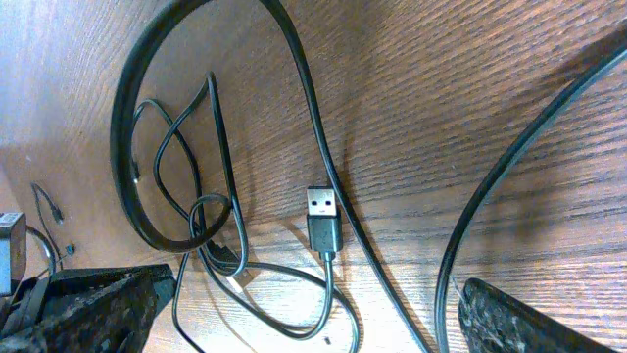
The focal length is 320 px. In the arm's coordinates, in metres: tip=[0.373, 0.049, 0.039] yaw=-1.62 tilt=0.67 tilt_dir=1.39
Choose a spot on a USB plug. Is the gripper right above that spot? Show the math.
USB plug: at (323, 221)
Where the gripper would land: (383, 229)
Offset right in the picture ≈ -0.026 m
Offset up in the picture ≈ -0.002 m
Picture right, in the arm's axes = (cos(yaw), sin(yaw)) = (cos(-1.62), sin(-1.62)) = (-0.049, -0.999)
Picture up, in the arm's axes = (-sin(yaw), cos(yaw)) = (0.999, -0.049)
Move = offset right · picture right + offset up · picture up = -0.026 · (-0.049, -0.999) + (-0.002) · (0.999, -0.049) = (-0.001, 0.026) m
Target = tip + move = (0.373, 0.049) + (-0.001, 0.026) = (0.372, 0.075) m
Distance to move = √((-0.001)² + 0.026²) = 0.026 m
Lined up (within 0.02 m)? 0.026 ≥ 0.02, so no
